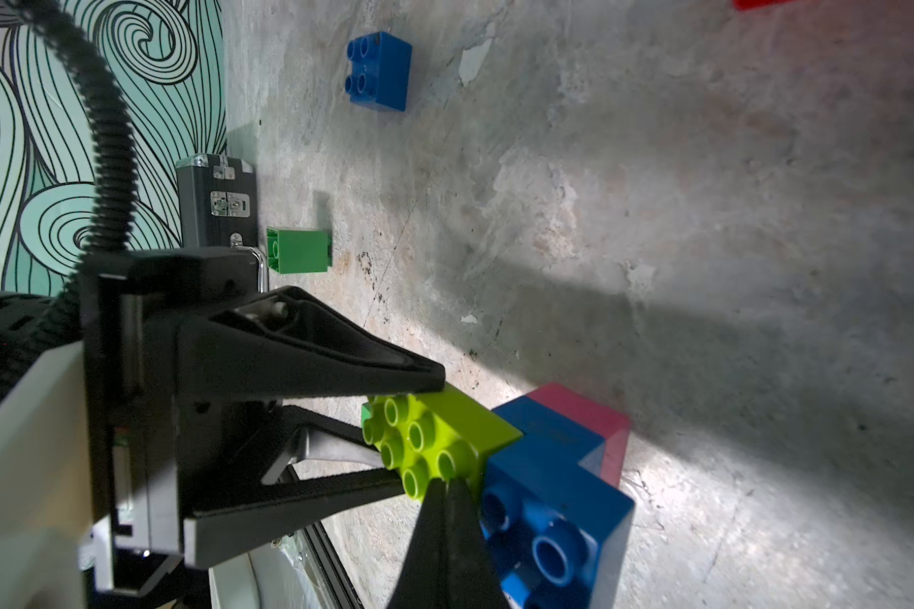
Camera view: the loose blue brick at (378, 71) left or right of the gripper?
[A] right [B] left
B

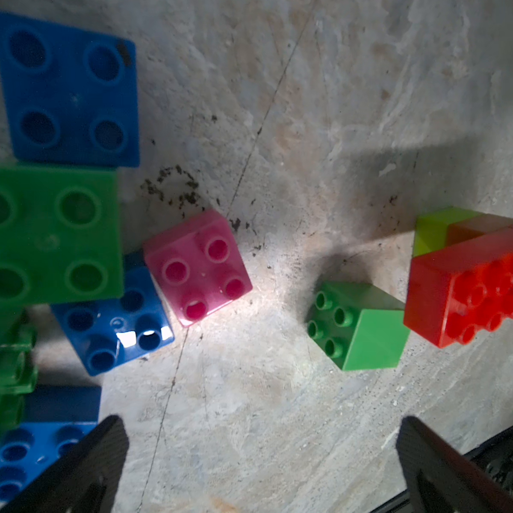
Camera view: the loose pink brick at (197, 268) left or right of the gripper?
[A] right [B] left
B

